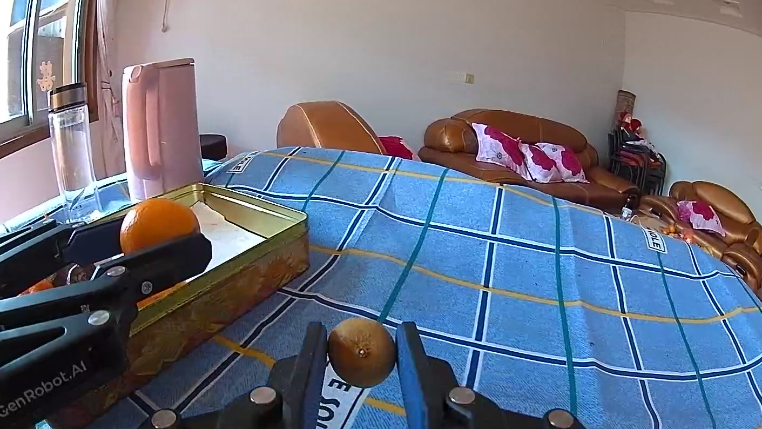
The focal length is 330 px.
**Question:** I'm wondering whether the small brownish fruit @ <361, 350> is less wide than 4.1 cm. Answer yes or no.
**Answer:** yes

**Question:** nearer the camera? the blue checked cloth or the small brownish fruit @ <361, 350>
Reply in plain English.
**Answer:** Comparing how far the blue checked cloth and the small brownish fruit @ <361, 350> are from the camera, the nearer is the small brownish fruit.

**Question:** Estimate the distance between the camera and the small orange @ <154, 221>. Reply in plain English.
**Answer:** The distance between the camera and the small orange @ <154, 221> comes out to 12.4 cm.

